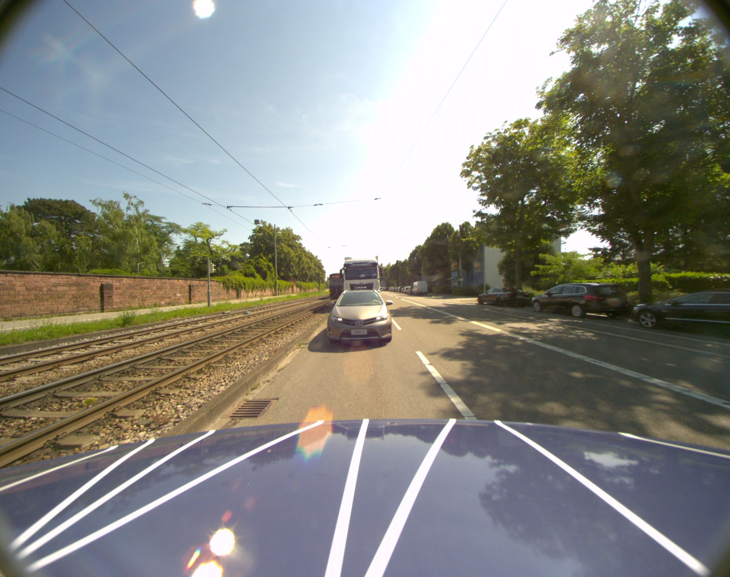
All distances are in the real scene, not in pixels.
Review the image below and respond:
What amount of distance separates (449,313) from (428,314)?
1.20 m

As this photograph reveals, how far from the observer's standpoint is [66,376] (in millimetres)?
5058

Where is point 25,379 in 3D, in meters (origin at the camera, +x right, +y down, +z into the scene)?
(-6.32, 1.64, 4.75)

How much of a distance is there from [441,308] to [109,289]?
1983 cm

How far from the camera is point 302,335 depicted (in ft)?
29.7

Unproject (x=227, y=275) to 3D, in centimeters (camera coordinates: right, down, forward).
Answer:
(-1628, -180, 3009)

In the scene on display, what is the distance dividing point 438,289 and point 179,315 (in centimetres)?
4323

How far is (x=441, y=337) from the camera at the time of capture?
8.14m

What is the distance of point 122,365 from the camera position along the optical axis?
5706mm

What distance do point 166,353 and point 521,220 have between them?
24.6m

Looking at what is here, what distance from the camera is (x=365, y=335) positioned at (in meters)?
6.27

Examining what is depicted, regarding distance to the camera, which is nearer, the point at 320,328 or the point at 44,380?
the point at 44,380

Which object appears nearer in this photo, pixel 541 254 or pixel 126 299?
pixel 126 299

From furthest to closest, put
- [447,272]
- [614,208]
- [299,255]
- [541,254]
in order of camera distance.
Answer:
1. [299,255]
2. [447,272]
3. [541,254]
4. [614,208]

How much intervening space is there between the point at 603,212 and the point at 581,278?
12.8 m

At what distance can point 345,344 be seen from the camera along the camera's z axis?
5693 millimetres

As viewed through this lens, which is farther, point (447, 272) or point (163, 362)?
point (447, 272)

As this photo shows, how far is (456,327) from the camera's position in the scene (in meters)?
9.82

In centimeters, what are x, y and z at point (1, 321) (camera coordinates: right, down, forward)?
(-1448, 118, 1017)

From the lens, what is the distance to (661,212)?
10.8 m

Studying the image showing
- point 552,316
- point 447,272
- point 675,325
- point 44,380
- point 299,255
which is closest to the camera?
point 44,380

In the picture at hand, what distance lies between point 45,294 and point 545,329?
21.3m

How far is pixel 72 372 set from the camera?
5.33 meters
